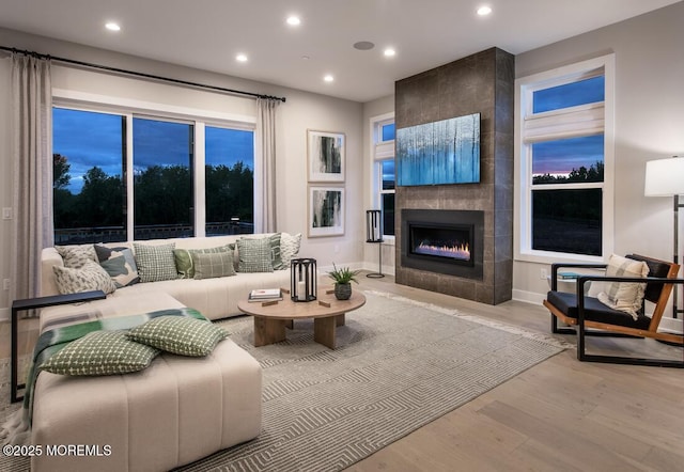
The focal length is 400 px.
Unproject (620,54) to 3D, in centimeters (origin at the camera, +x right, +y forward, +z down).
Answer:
(279, 399, -182)

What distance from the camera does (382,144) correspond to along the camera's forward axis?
6.90m

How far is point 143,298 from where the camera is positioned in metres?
3.28

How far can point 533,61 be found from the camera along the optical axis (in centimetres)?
472

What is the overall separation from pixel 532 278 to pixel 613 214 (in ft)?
3.78

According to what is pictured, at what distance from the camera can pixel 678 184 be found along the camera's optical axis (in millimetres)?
3215

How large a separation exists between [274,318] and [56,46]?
3984 mm

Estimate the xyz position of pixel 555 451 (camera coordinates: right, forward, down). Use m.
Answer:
(1.05, 1.96, 1.06)

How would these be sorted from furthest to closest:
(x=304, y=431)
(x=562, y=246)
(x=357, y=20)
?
(x=562, y=246) > (x=357, y=20) > (x=304, y=431)

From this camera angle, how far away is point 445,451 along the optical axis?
197 centimetres

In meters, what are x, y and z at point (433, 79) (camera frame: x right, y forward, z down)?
(1.24, 5.41, -2.13)

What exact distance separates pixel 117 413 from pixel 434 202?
15.3 feet

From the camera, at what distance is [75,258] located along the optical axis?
3.61 m

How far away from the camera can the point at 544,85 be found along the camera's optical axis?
4.77 m

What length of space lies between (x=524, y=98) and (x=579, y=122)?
2.55ft

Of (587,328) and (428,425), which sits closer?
(428,425)

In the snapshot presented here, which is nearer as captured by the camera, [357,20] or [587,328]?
[587,328]

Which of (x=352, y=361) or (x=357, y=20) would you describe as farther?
(x=357, y=20)

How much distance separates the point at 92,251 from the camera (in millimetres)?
3828

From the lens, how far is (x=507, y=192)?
4.91 meters

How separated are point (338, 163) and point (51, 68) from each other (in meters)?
4.02

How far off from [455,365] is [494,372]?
0.27m

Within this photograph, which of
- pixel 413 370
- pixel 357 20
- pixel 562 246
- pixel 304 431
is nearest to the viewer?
pixel 304 431
